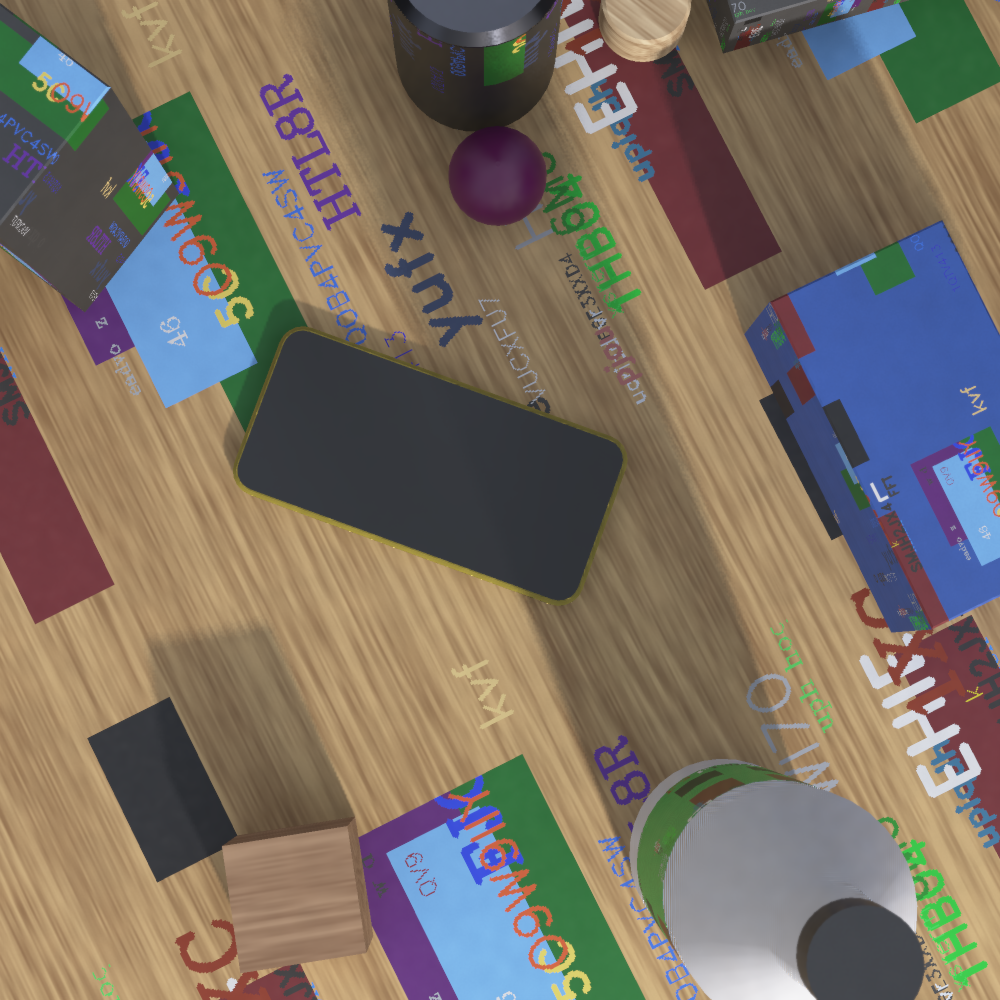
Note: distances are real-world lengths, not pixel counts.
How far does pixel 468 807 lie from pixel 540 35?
11.99 inches

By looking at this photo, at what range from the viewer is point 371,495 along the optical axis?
811 mm

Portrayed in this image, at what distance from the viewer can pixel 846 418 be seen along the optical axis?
2.451ft

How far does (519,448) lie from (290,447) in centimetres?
9.3

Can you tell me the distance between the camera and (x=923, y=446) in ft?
2.449

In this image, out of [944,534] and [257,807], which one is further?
[257,807]

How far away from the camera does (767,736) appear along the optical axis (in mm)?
813

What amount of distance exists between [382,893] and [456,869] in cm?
3.1

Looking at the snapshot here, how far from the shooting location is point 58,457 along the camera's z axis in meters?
0.820

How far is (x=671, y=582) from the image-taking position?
817 mm

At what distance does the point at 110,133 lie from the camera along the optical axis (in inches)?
27.80

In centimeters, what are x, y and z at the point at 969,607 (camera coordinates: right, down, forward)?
(17.3, 4.0, 74.2)

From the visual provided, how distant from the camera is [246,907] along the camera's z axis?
0.758 metres

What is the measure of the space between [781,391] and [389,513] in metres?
0.165

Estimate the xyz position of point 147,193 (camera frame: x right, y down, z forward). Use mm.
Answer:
(-139, -121, 790)

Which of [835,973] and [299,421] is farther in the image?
[299,421]

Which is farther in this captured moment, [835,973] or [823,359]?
[823,359]

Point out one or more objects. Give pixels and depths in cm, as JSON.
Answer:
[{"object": "phone", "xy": [430, 466], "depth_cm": 81.2}, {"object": "ball", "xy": [497, 176], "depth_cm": 79.1}]
